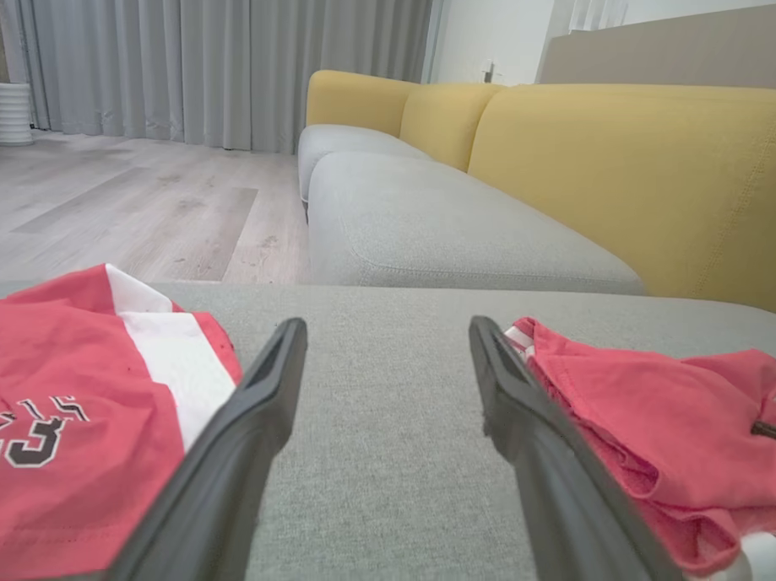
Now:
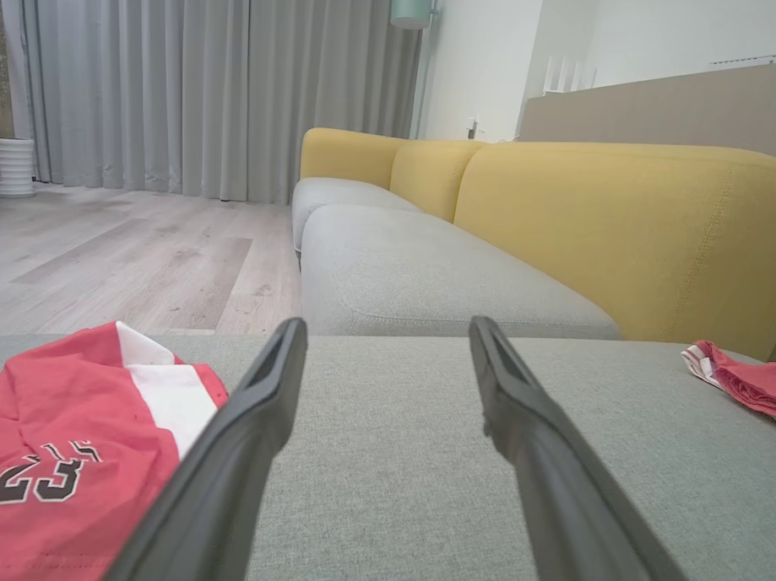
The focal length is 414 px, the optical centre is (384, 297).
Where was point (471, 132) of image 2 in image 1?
[488, 75]
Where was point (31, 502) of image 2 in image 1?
[3, 468]
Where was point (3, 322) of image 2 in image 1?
[6, 272]
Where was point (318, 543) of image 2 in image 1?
[336, 513]
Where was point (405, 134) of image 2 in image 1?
[417, 77]
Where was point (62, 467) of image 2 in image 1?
[40, 427]
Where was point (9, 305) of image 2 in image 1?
[11, 255]
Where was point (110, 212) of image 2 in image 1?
[111, 161]
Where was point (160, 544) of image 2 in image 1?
on the gripper
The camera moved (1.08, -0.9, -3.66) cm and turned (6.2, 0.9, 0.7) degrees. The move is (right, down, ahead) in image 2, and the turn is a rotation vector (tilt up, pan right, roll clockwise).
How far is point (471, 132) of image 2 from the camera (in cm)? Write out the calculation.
In image 1: (488, 75)
Lens distortion: small
Without the rotation = (488, 75) rotated by (-6.2, -0.9, -0.7) degrees = (474, 129)
Shift in x = 474 - 471 = 3 px, too small to triangulate
Depth ≈ 237.2 cm
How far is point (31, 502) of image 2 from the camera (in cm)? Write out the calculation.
In image 1: (3, 468)
Lens distortion: too large to triangulate
Depth ≈ 17.8 cm
